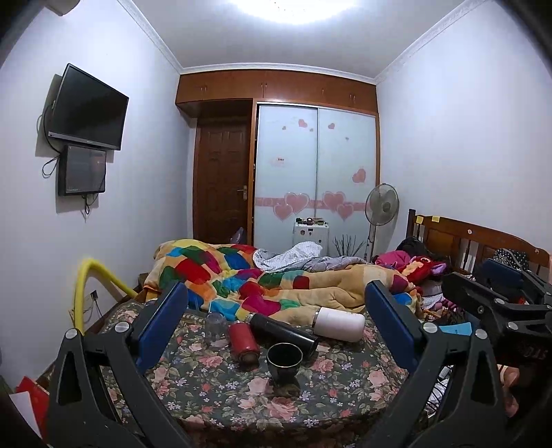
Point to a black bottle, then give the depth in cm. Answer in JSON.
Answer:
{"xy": [283, 329], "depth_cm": 49.2}

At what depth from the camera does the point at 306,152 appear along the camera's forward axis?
92.54 inches

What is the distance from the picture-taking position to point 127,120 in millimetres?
1311

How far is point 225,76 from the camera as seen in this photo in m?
2.135

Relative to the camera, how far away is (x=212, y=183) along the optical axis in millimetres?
2976

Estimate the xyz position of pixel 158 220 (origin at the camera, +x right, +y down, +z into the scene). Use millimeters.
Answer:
(-1331, -20, 2131)

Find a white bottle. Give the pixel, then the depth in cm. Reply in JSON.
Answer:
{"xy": [340, 324], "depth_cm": 49.6}

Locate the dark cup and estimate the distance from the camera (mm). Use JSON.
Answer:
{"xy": [285, 362], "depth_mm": 397}

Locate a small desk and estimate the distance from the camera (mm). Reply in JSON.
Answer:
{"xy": [221, 393], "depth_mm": 332}

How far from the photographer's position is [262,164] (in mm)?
2367

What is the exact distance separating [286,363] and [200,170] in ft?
9.825

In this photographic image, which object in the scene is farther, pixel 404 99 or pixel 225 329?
pixel 404 99

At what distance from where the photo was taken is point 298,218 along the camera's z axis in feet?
7.583

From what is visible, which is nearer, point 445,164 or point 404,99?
point 445,164

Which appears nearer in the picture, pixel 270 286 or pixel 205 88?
pixel 270 286

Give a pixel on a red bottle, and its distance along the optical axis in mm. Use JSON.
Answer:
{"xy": [243, 343], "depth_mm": 438}

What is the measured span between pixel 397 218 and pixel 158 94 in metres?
2.889

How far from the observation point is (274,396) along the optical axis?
333mm

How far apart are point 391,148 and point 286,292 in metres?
2.030

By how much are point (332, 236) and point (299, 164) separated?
3.046 ft

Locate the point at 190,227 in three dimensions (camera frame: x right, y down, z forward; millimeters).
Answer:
(-1313, 84, 3058)

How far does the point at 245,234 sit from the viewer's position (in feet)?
9.303

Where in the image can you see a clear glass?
(216,327)
